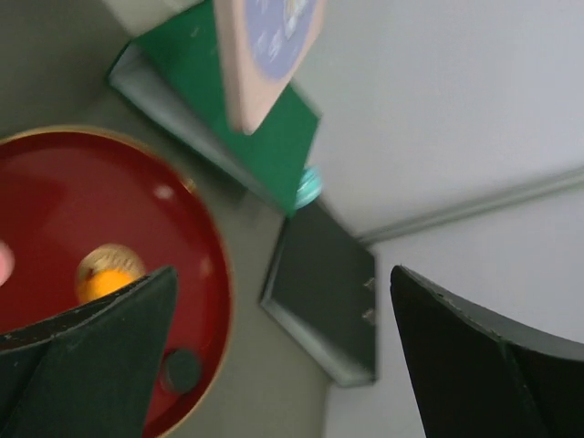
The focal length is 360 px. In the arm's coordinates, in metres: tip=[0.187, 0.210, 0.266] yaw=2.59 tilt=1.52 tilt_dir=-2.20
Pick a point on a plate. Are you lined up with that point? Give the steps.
Plate: at (55, 201)
Where the gripper would land if lowered vertically: (13, 358)
Gap right in the picture ≈ -0.022 m, after correcting for the viewing angle (in raw pixels, the point is right of the landing spot)
Gap up in the picture ≈ 0.132 m
Picture right, in the arm's axes = (cos(yaw), sin(yaw)) = (cos(2.59), sin(2.59)) = (-0.852, 0.524)
Picture up, in the arm's axes = (-sin(yaw), cos(yaw)) = (-0.524, -0.852)
Move = gap right × picture right + gap up × picture up = -0.022 × (-0.852, 0.524) + 0.132 × (-0.524, -0.852) = (-0.050, -0.124) m
Goal = tip + move = (0.187, 0.210) + (-0.050, -0.124) = (0.137, 0.086) m
Length of the move = √((-0.050)² + (-0.124)²) = 0.134 m
Lined up (within 0.02 m)? 0.134 ≥ 0.02, so no
